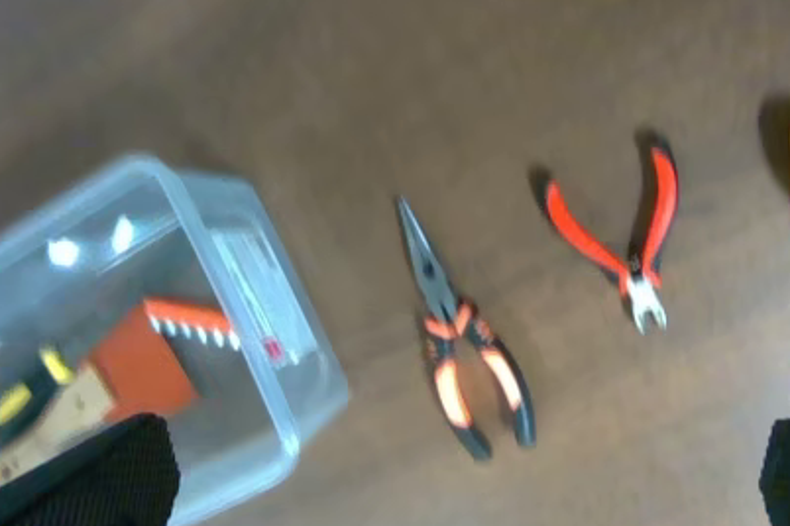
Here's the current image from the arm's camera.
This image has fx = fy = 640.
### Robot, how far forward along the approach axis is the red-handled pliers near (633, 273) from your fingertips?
0.245 metres

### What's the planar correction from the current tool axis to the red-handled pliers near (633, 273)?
0.093 metres right; 0.109 metres down

